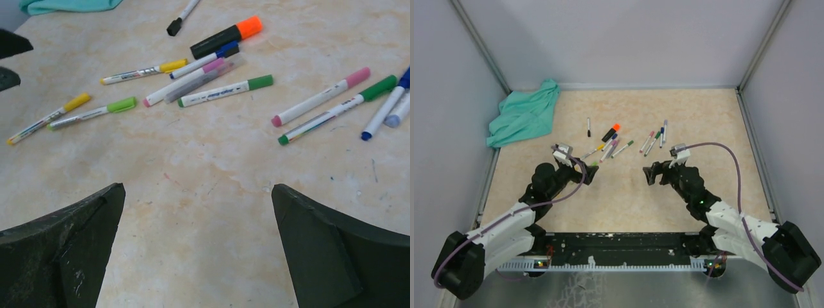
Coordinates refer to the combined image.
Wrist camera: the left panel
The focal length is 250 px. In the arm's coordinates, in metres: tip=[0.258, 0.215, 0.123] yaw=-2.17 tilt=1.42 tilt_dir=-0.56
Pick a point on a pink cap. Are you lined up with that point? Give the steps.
Pink cap: pixel (357, 76)
Going straight down, the gripper lands at: (227, 235)
Error right in the picture ≈ 0.158 m
Error up in the picture ≈ 0.161 m
Picture right, in the arm's axes = (cos(yaw), sin(yaw)) = (cos(-2.17), sin(-2.17)) = (-0.564, -0.826)
Picture up, in the arm's axes = (-sin(yaw), cos(yaw)) = (0.826, -0.564)
Move = error right × picture right + error up × picture up = 0.158 × (-0.564, -0.826) + 0.161 × (0.826, -0.564) = (0.044, -0.221) m
Goal = tip + move = (0.258, 0.215) + (0.044, -0.221) = (0.302, -0.006) m
Length of the move = √(0.044² + (-0.221)²) = 0.225 m
Lined up (within 0.02 m)? 0.225 ≥ 0.02, so no
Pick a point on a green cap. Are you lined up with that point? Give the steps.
Green cap: pixel (260, 83)
Going straight down, the gripper lands at: (227, 235)
Error right in the picture ≈ 0.053 m
Error up in the picture ≈ 0.176 m
Picture right, in the arm's axes = (cos(yaw), sin(yaw)) = (cos(-2.17), sin(-2.17)) = (-0.564, -0.826)
Picture up, in the arm's axes = (-sin(yaw), cos(yaw)) = (0.826, -0.564)
Move = error right × picture right + error up × picture up = 0.053 × (-0.564, -0.826) + 0.176 × (0.826, -0.564) = (0.115, -0.143) m
Goal = tip + move = (0.258, 0.215) + (0.115, -0.143) = (0.373, 0.072) m
Length of the move = √(0.115² + (-0.143)²) = 0.184 m
Lined up (within 0.02 m)? 0.184 ≥ 0.02, so no
